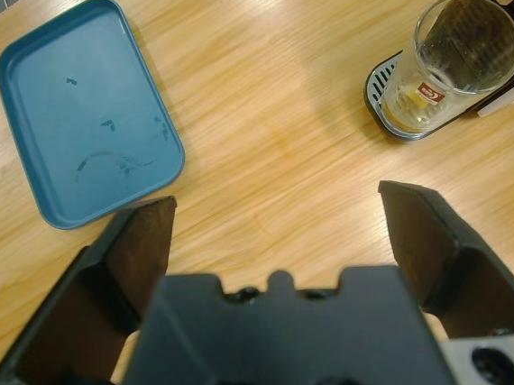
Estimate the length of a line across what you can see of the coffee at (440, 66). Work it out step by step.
True span: about 6.2 cm
Edge pixels: (406, 47), (492, 94)
Span in the image = sqrt((492 - 406)^2 + (94 - 47)^2) = 98 px
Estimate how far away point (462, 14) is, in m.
0.185
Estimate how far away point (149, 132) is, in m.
0.291
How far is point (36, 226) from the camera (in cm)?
29.3
